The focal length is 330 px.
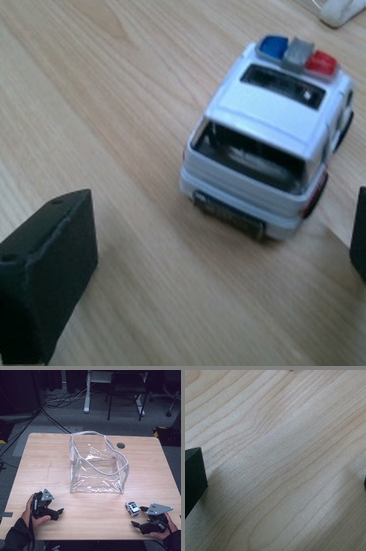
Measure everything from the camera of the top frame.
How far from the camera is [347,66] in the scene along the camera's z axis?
13.9 centimetres

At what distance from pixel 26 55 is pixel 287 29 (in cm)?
11.8

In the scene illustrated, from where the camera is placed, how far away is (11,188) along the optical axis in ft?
0.376

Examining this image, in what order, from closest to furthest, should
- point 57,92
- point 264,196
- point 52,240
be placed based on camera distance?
1. point 52,240
2. point 264,196
3. point 57,92

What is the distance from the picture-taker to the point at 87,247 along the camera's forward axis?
83 millimetres

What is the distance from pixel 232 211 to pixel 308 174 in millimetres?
23

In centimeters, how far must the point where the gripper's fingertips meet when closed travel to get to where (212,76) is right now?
5.7

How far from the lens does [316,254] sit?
0.101m

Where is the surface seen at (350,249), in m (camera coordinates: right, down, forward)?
(0.051, 0.020, 0.099)

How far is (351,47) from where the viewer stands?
0.474 ft

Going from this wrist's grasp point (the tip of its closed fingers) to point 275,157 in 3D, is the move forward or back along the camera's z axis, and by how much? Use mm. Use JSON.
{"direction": "back", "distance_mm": 28}

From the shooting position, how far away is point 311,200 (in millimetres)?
92

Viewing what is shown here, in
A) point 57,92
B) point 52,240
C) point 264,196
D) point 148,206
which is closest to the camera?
point 52,240

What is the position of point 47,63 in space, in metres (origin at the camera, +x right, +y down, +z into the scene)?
(-0.058, -0.051, 0.144)

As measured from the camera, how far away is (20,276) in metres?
0.057

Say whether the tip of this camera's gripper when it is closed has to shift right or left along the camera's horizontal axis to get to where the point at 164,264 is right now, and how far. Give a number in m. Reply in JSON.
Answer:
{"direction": "left", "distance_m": 0.019}

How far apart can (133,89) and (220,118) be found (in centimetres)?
6.7

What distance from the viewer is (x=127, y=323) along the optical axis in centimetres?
9.3

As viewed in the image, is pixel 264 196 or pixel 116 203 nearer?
pixel 264 196

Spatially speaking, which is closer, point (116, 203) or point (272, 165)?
point (272, 165)

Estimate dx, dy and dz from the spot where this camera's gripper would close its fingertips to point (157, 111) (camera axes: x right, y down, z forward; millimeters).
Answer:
(-23, -34, 17)

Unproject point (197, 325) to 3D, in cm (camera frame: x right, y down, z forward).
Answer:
(0.4, 4.0, 9.2)

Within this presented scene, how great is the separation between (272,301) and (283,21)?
0.127 meters

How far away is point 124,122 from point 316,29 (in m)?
0.100

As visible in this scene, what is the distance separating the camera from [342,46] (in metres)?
0.145

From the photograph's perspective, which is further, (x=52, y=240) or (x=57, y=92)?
(x=57, y=92)

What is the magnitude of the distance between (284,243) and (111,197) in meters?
0.058
